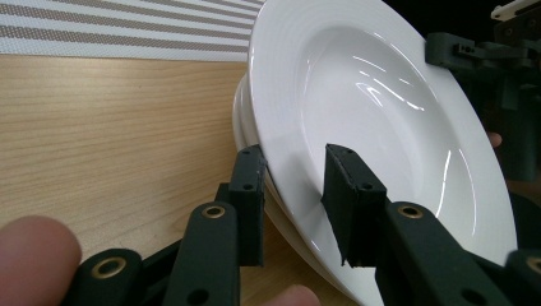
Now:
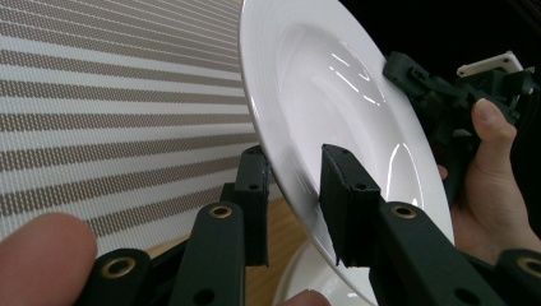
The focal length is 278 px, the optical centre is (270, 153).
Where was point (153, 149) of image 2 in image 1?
[150, 14]
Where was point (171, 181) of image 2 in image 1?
[166, 32]
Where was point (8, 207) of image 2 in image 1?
[42, 15]
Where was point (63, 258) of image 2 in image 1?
on the gripper
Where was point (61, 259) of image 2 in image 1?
on the gripper
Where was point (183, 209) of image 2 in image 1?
[177, 49]
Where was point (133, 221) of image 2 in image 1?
[135, 44]
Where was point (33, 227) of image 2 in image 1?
on the gripper
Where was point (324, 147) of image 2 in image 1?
moved
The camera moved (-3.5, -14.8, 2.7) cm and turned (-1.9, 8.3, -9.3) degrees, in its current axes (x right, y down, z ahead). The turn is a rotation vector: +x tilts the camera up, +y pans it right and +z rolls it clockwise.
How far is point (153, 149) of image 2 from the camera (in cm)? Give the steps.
Same point in image 1: (150, 14)
Lens distortion: small
Corrected for the turn = (150, 14) rotated by (1.9, -8.3, 9.3) degrees = (124, -31)
Disparity in y = -31 - 149 = -180 px
Pixels from centre = -31 - 153 = -184 px
Depth = (focal length × move down - pixels from centre × move ahead) / disparity = (278 × (-14.8) - (-184) × 2.7) / (-180) = (-4114.4 - (-496.8)) / (-180) = -3617.6 / (-180) = 20.1 cm
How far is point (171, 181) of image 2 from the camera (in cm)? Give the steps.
Same point in image 1: (166, 32)
Lens distortion: small
Corrected for the turn = (166, 32) rotated by (1.9, -8.3, 9.3) degrees = (139, -7)
Disparity in y = -7 - 181 = -188 px
Pixels from centre = -7 - 153 = -160 px
Depth = (focal length × move down - pixels from centre × move ahead) / disparity = (278 × (-14.8) - (-160) × 2.7) / (-188) = (-4114.4 - (-432)) / (-188) = -3682.4 / (-188) = 19.6 cm
